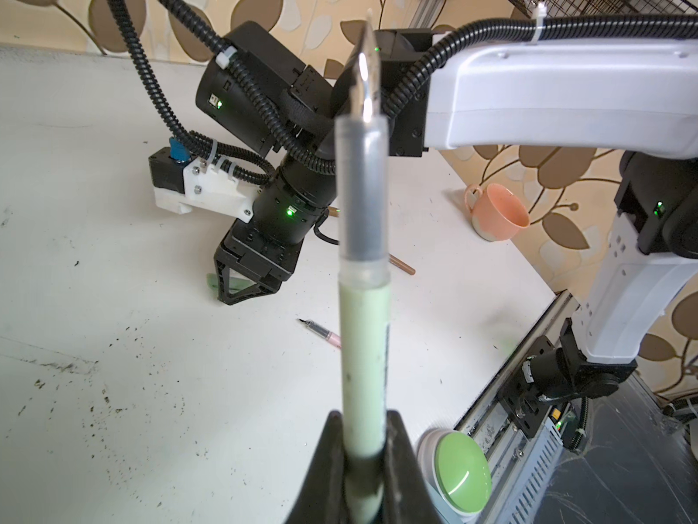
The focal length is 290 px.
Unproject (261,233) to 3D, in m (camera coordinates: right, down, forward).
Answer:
(-0.080, -0.024, 0.278)

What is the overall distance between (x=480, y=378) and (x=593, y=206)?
18.18 inches

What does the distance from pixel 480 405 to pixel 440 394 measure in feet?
0.223

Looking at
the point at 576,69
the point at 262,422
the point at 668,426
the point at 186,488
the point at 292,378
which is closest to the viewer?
the point at 576,69

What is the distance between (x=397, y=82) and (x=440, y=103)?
0.030 metres

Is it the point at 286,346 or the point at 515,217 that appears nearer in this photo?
the point at 286,346

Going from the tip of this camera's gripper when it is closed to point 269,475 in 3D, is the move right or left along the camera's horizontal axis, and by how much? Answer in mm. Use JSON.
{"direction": "left", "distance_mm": 79}

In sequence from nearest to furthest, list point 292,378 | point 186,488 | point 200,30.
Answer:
point 200,30 < point 186,488 < point 292,378

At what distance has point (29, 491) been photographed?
226 millimetres

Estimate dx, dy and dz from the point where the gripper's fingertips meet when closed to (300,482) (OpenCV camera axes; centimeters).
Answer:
(-5.1, 15.1, 19.4)

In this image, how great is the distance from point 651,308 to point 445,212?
39.3 cm

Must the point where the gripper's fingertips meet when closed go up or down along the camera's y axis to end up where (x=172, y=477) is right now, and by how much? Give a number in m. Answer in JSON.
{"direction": "down", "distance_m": 0.121}

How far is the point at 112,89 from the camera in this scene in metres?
0.446

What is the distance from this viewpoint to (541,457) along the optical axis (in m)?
0.403

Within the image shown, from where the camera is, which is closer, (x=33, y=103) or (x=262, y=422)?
(x=262, y=422)

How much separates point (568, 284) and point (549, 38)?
676 mm

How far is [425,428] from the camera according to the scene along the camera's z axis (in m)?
0.364

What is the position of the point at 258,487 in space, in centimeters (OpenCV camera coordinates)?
(-8.3, 19.4, 27.4)

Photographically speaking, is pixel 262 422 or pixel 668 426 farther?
pixel 668 426

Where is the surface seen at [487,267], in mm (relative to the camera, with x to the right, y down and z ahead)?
(290, 11, 591)

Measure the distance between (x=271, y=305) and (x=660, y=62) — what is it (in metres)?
0.378

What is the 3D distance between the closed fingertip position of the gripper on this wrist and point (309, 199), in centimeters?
19.1

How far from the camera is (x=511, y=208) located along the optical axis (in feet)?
2.068

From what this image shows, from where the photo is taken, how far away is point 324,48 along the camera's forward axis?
2.274ft

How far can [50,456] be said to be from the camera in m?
0.238

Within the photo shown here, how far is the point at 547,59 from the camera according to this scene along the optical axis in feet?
0.530

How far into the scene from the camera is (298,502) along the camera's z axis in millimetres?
61
